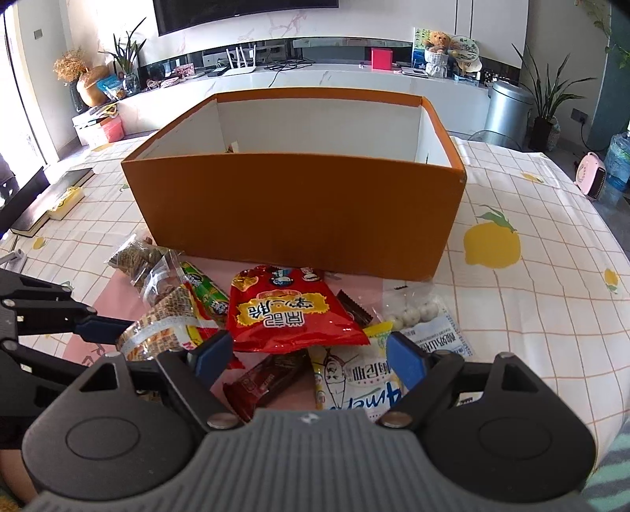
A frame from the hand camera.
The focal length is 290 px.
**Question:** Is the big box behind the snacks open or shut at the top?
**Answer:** Open

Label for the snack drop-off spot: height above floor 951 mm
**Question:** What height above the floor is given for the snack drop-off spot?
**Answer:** 951 mm

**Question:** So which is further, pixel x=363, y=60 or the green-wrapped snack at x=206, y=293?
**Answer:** pixel x=363, y=60

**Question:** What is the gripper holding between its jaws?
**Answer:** Nothing is clearly gripped

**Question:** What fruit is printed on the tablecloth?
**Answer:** Yellow lemons

